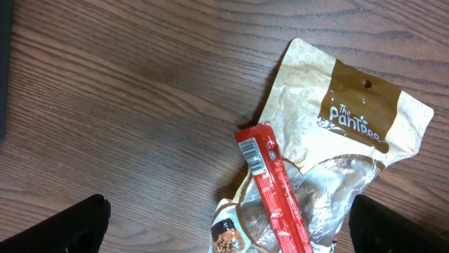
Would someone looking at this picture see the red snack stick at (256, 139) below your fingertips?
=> No.
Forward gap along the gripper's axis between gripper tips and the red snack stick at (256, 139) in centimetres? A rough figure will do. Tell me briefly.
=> Approximately 10 cm.
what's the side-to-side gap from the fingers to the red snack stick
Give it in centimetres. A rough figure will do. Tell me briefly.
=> 3 cm right or so.
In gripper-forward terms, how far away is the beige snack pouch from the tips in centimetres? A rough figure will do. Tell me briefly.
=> Something like 10 cm.
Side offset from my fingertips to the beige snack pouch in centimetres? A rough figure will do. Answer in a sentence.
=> I'd say 11 cm right.
